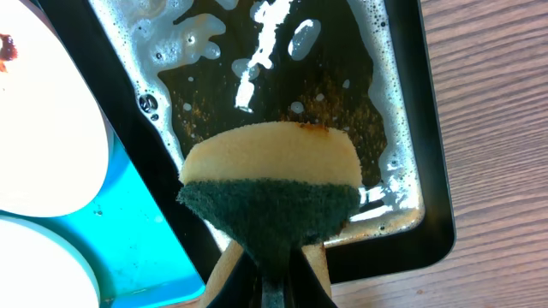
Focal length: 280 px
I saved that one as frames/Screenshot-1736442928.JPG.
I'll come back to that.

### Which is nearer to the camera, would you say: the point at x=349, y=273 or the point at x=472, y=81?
The point at x=472, y=81 is closer to the camera.

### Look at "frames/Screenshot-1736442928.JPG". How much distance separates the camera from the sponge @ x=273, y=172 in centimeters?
Roughly 7.5 cm.

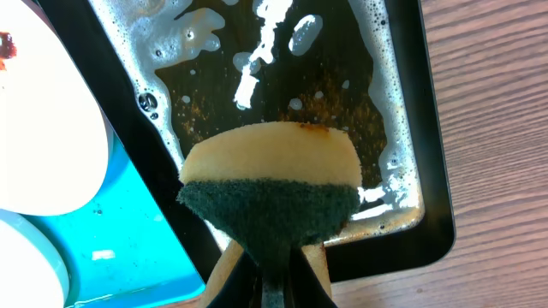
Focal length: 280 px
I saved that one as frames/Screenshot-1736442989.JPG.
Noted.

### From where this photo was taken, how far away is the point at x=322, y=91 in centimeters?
18.6 cm or so.

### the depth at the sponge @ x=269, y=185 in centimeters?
7.5 cm.

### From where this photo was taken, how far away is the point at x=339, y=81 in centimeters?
Somewhere near 18.3 cm.

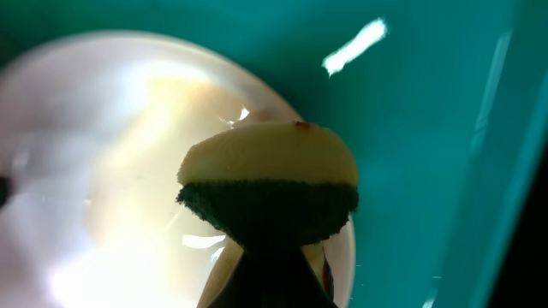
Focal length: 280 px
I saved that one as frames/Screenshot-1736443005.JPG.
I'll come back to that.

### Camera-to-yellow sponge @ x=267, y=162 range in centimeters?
I'd say 7.1 cm.

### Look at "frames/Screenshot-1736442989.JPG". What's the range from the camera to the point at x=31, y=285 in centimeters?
Maybe 28.8 cm.

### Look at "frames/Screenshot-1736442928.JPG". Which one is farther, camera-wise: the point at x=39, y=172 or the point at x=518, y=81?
The point at x=39, y=172 lies farther out.

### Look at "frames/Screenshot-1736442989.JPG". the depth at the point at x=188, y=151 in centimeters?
Its depth is about 21.3 cm.

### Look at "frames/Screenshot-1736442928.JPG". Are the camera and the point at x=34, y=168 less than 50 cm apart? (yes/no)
yes

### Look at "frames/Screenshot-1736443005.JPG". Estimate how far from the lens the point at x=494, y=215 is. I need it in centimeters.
About 12.2 cm from the camera.

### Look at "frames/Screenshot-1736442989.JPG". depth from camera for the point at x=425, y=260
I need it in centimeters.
It's about 19.3 cm away.

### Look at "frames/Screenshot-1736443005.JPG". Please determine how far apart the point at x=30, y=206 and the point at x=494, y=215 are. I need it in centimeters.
I'd say 22.9 cm.

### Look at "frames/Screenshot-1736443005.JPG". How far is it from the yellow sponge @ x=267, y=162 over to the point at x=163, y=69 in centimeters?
That's roughly 7.6 cm.

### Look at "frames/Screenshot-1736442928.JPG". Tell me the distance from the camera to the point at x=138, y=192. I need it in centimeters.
Approximately 23.8 cm.

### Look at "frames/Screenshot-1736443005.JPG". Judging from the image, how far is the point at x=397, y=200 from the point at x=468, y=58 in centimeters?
~6.5 cm

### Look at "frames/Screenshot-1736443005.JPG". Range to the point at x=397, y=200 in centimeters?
Close to 12.6 cm.

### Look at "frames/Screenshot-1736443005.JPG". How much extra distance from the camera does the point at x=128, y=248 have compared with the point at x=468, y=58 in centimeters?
Something like 3.7 cm.

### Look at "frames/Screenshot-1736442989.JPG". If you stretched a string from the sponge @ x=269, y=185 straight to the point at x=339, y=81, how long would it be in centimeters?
It's about 13.0 cm.

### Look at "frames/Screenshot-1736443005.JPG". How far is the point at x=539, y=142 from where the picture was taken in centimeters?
I'd say 11.2 cm.

